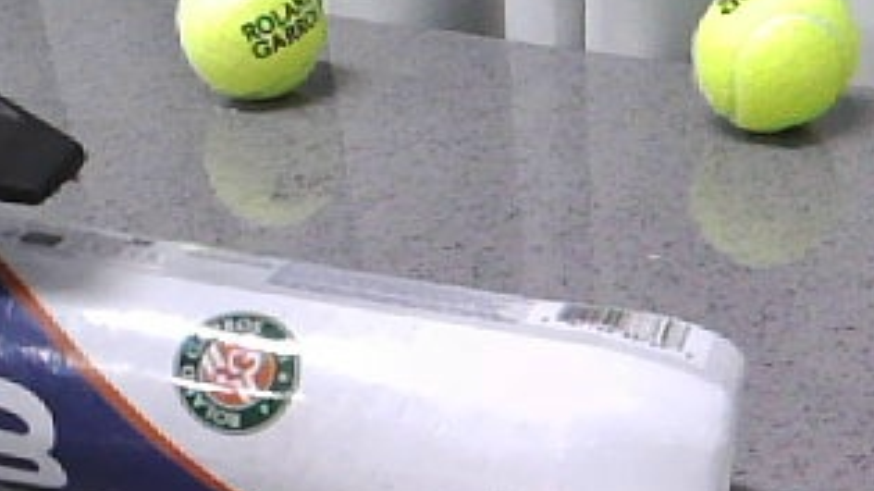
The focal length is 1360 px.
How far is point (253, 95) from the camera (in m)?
0.654
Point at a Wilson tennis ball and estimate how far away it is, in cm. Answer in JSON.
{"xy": [778, 40], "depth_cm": 56.3}
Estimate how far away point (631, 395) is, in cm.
29.9
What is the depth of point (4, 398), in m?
0.322
